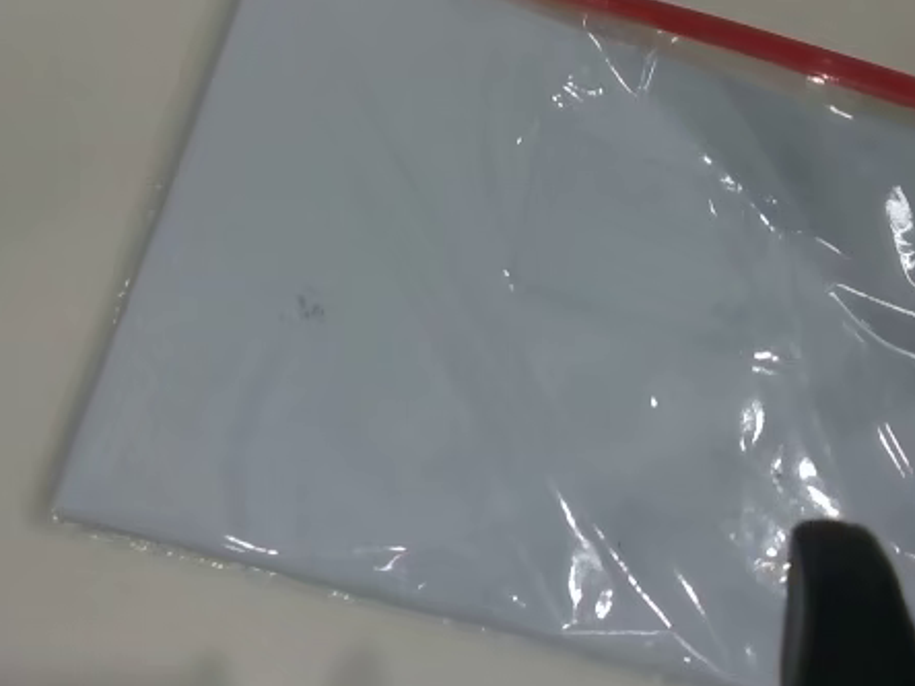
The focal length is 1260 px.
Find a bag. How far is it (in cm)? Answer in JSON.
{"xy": [534, 289], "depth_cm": 42.3}
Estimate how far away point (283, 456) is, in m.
0.385
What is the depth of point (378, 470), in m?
0.394
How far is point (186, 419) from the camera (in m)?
0.378
